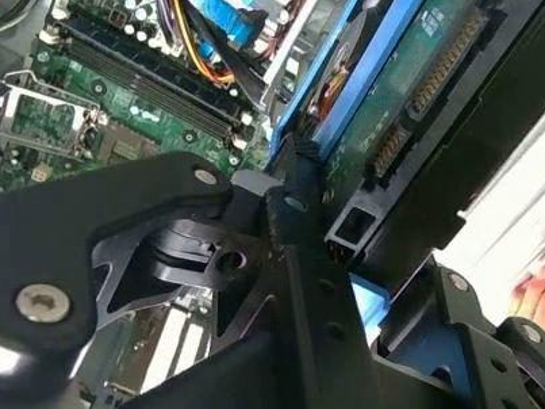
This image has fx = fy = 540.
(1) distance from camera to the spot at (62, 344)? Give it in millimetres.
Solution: around 65 mm
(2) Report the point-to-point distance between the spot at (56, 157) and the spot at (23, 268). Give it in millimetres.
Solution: around 400 mm
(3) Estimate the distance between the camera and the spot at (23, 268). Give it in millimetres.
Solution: around 72 mm
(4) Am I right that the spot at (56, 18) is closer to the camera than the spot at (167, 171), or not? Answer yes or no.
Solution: no
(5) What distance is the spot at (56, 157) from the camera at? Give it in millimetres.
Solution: around 444 mm
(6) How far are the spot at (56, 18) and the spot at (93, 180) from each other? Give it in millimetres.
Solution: around 324 mm
